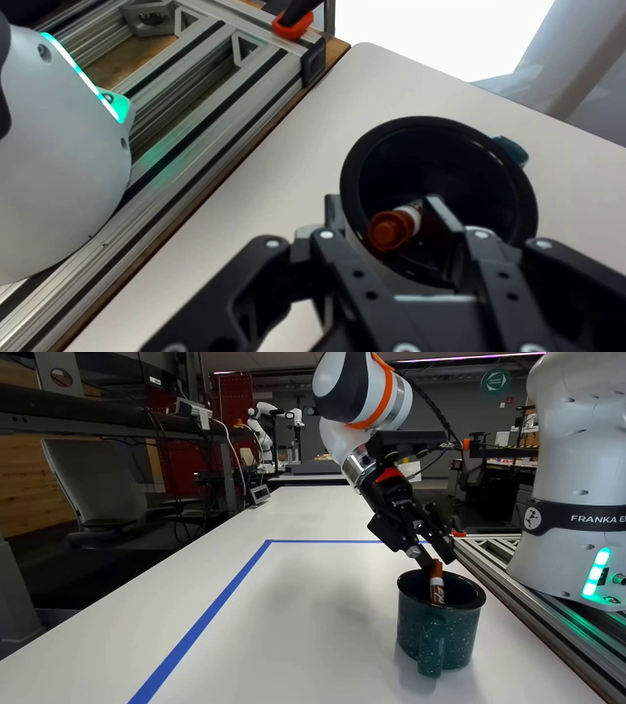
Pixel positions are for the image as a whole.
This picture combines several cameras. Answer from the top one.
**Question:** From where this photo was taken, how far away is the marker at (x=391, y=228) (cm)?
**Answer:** 17.0cm

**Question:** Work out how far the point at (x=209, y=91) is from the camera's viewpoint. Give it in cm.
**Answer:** 35.6cm

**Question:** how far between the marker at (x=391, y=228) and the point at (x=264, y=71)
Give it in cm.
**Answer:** 20.6cm

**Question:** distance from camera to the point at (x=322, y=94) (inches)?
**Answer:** 13.9in

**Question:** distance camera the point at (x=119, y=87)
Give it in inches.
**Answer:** 12.2in

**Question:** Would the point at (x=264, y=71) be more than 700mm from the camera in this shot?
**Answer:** Nope

